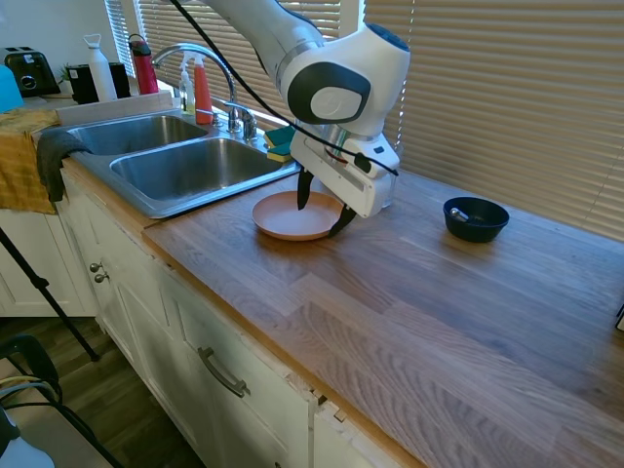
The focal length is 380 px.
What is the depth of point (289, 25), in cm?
51.2
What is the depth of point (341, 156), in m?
0.577
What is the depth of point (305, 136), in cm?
64.6
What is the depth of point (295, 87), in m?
0.464
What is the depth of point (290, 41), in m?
0.492
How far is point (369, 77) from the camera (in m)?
0.487
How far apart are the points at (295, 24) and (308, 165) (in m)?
0.221
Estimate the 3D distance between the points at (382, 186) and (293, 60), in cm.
21.9
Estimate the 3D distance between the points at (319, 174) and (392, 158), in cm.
13.3
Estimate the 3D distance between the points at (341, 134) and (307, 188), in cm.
16.4
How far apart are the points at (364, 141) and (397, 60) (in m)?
0.117
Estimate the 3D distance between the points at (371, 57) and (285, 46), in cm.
11.2
